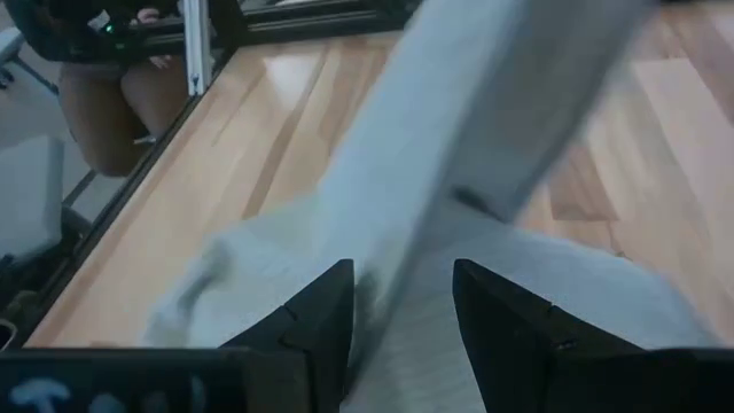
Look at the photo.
I wonder if pixel column 314, row 298 is further away from the camera than pixel column 707, row 275. True or false?
false

I wonder if pixel column 270, row 71 is further away from the camera than pixel column 703, row 266. True or false?
true

I wonder if pixel column 509, row 350 is further away from the camera than pixel column 358, row 104. True or false?
false

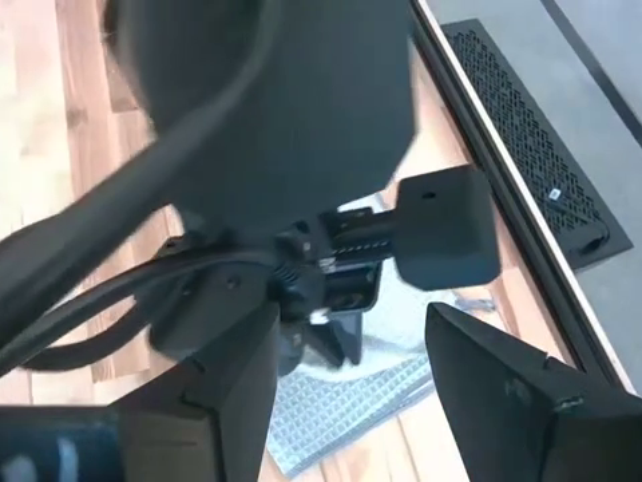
I wonder if pixel column 341, row 465 is further away from the camera than pixel column 254, row 255. True or false?
true

I wonder if pixel column 371, row 277 is further away from the camera than pixel column 143, row 376. True or false?
false

I wonder if pixel column 376, row 374 is further away from the camera than pixel column 574, row 43. True or false?
false

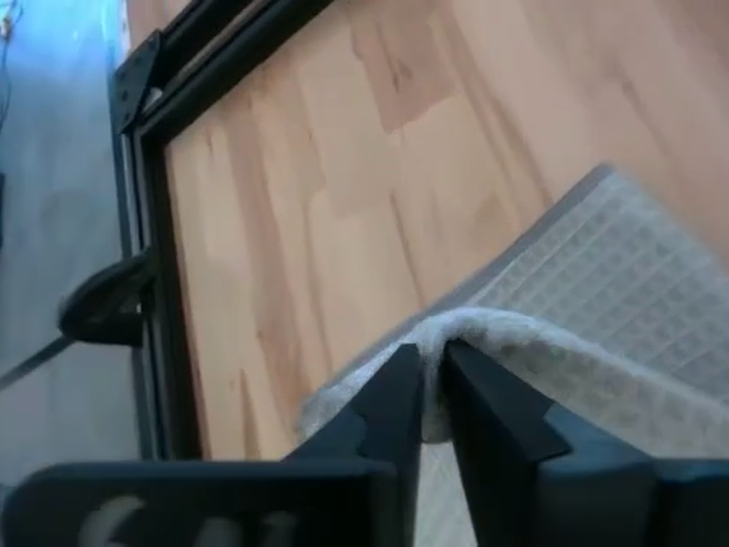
I wonder if pixel column 562, row 193 is further away from the camera than pixel column 477, row 521. True or false?
true

I wonder if pixel column 722, row 58 is further away from the camera than pixel column 274, row 225. True or false?
false

I wonder if pixel column 708, row 148 is further away from the camera than pixel column 157, row 389. True or false?
false

